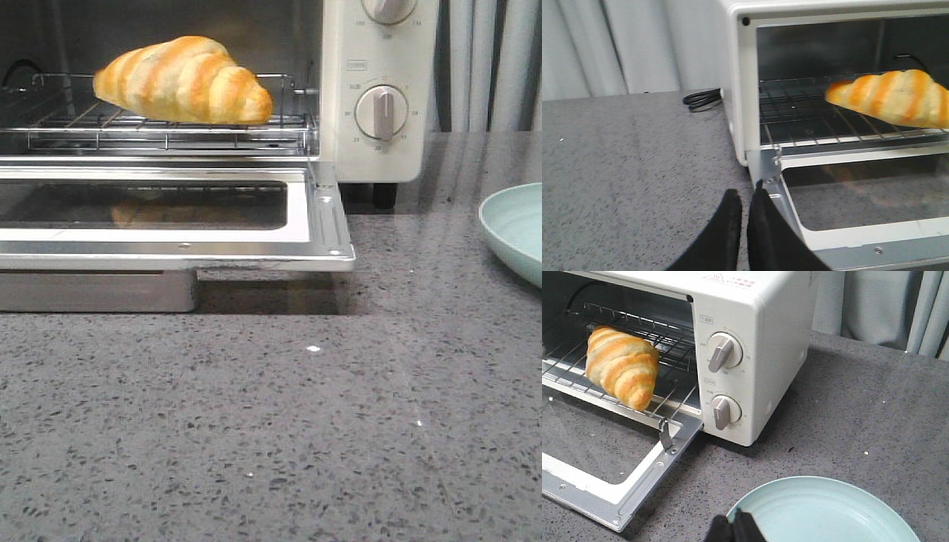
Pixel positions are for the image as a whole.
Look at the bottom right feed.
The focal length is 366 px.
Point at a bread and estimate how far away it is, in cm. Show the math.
Pixel: (623, 365)
Opposite edges: (587, 356), (655, 379)
Size in pixels = √((655 − 587)² + (379 − 356)²) = 72 px
True size ≈ 8.0 cm
Distance from the camera = focal length × true size / size in pixels = 366 × 8.0 / 72 = 40.7 cm
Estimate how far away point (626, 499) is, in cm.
36.9
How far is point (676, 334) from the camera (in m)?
0.577
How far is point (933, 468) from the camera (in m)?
0.444
